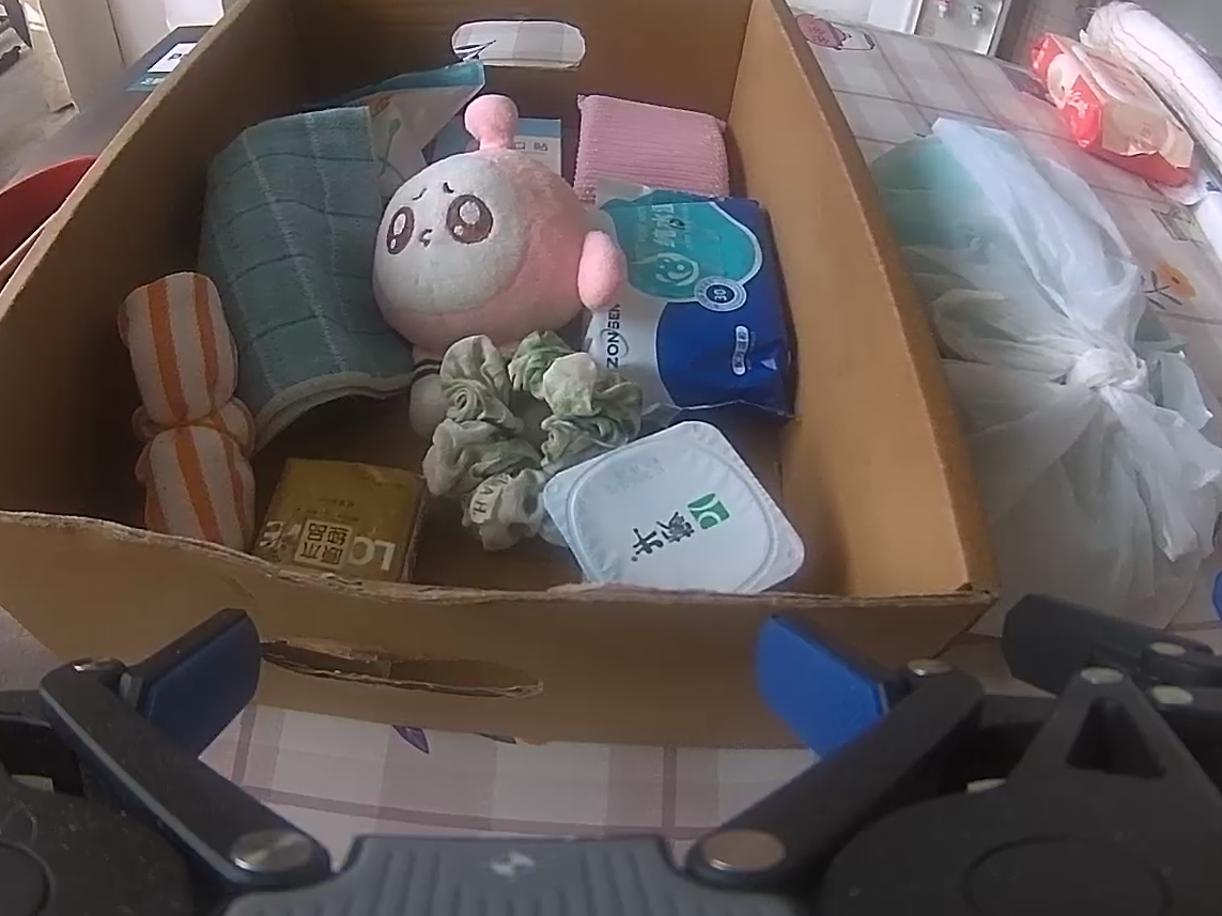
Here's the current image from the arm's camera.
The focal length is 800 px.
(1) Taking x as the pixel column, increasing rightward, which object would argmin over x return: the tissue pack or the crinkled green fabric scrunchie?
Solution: the crinkled green fabric scrunchie
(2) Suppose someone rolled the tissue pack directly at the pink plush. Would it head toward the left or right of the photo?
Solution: left
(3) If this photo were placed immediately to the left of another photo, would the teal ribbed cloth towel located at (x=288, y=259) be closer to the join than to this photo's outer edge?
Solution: no
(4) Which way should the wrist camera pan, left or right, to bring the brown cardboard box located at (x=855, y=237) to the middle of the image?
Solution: right
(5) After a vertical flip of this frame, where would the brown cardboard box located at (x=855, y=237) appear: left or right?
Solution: right
